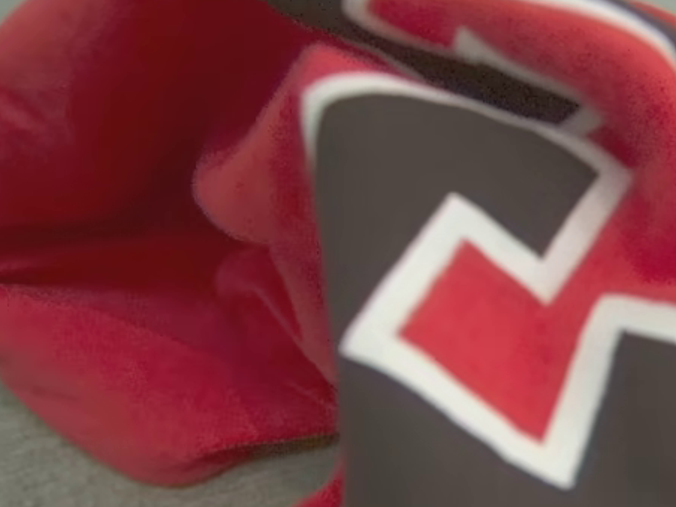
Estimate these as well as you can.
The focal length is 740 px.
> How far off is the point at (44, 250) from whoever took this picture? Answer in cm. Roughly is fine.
14
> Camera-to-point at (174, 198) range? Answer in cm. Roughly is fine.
14
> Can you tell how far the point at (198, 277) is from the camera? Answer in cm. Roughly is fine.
14
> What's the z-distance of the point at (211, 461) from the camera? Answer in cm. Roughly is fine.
13
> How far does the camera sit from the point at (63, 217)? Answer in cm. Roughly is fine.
13
